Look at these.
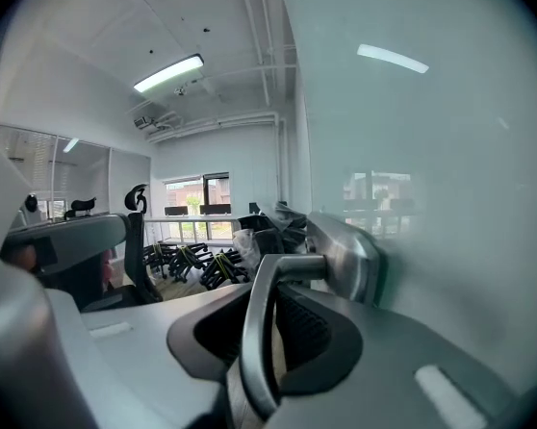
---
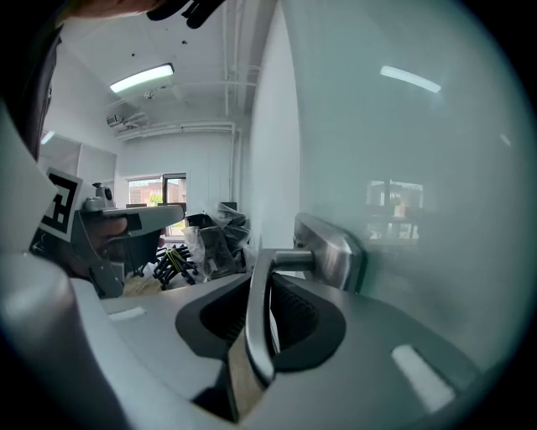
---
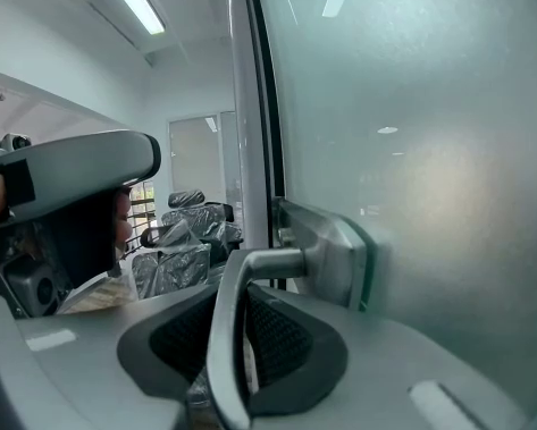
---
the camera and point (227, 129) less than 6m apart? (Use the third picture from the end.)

Yes.

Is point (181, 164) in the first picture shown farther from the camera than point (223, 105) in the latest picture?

Yes.

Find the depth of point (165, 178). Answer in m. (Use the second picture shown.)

2.78

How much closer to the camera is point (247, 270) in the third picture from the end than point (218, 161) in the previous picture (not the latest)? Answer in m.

1.39

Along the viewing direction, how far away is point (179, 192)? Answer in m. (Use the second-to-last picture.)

2.90

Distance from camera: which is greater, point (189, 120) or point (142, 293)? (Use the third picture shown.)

point (189, 120)

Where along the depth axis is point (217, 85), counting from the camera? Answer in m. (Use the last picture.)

2.54

